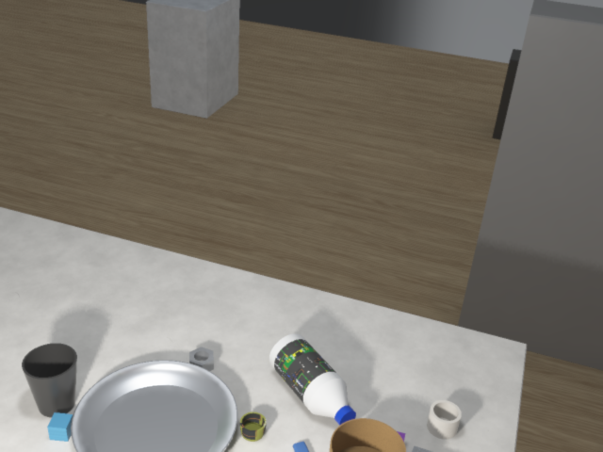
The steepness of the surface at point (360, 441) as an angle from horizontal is 88°.
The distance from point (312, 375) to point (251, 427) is 0.118 meters.
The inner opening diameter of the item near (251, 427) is 0.033 meters.
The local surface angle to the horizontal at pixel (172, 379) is 27°.
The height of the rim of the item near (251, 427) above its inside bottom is 0.020 meters.
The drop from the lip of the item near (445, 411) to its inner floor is 0.032 meters.
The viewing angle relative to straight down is 59°.
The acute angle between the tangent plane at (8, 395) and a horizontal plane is 0°.
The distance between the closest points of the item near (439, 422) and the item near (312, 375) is 0.113 meters.
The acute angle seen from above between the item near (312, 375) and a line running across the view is 57°.
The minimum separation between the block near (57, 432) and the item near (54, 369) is 0.013 meters.
